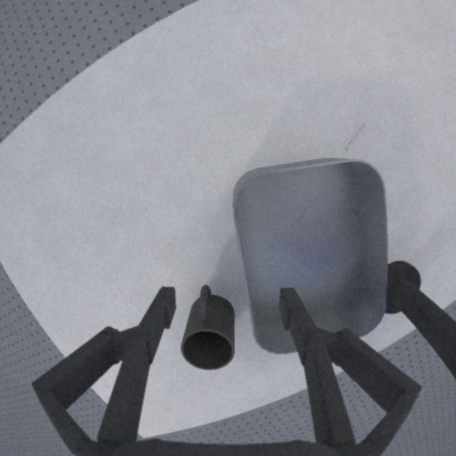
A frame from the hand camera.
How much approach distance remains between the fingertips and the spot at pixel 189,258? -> Roughly 23.7 cm.
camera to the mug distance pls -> Roughly 40.5 cm.
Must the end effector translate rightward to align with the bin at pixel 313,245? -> Yes.
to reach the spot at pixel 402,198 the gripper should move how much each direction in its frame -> 26.6 cm to the right, 2.7 cm up, 23.3 cm forward.
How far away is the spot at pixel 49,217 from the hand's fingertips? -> Roughly 37.4 cm.
